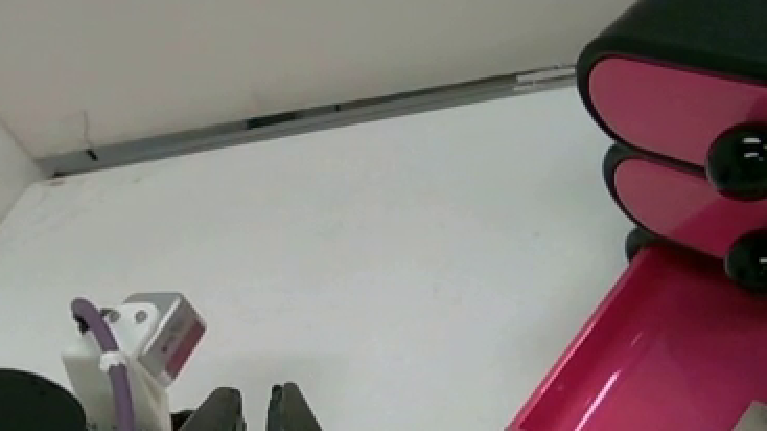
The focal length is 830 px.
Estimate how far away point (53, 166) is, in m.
1.030
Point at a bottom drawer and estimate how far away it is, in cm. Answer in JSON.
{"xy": [680, 350], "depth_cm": 42.7}
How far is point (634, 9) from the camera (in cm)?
37.4
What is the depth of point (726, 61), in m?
0.315
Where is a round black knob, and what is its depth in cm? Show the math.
Position in the image: (749, 164)
Endpoints: (750, 124), (750, 199)
Size in pixels = 199 - 124 = 75 px
Real size ≈ 2.8 cm
Distance = focal length × real size / size in pixels = 830 × 2.8 / 75 = 31.0 cm
